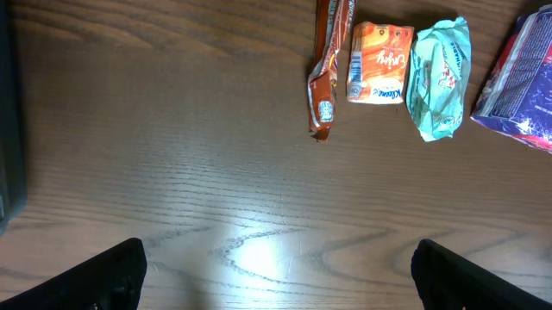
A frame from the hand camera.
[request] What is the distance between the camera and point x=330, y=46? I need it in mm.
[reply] 249
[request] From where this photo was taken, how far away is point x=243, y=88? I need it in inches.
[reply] 11.0
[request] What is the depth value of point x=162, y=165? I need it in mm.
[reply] 287
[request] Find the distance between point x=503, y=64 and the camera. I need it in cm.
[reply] 29.7
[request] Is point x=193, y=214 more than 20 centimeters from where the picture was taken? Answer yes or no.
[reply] Yes.
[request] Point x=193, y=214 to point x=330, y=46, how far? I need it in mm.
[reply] 220
